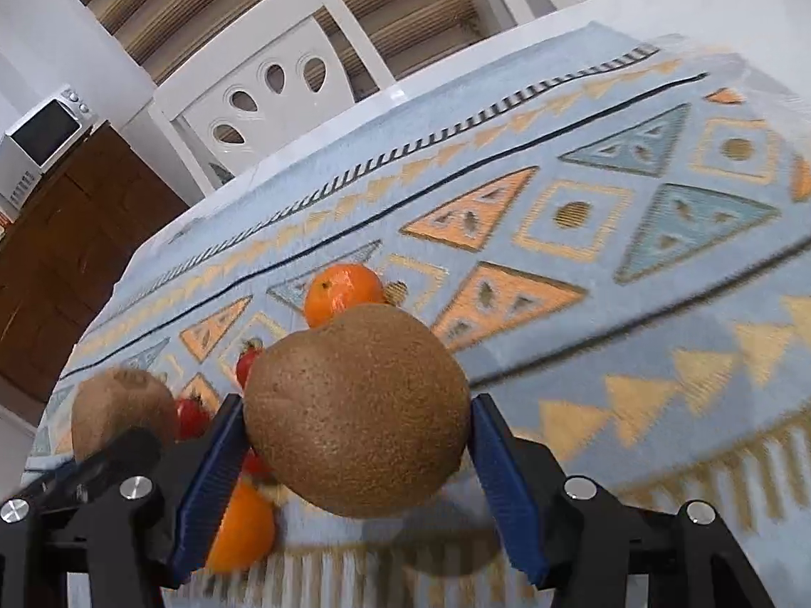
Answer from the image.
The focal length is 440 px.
**Question:** Would a negative result for the width of the white microwave @ (33, 145) minus the width of the kiwi @ (357, 409) indicate a calculation mistake?
**Answer:** yes

**Question:** If claim one is that the kiwi @ (357, 409) is narrower than the white microwave @ (33, 145) and claim two is that the kiwi @ (357, 409) is wider than the white microwave @ (33, 145), which is mistaken, claim one or claim two?
**Answer:** claim two

**Question:** Does the part of the wooden sideboard @ (9, 338) fall inside the left half of the frame?
**Answer:** yes

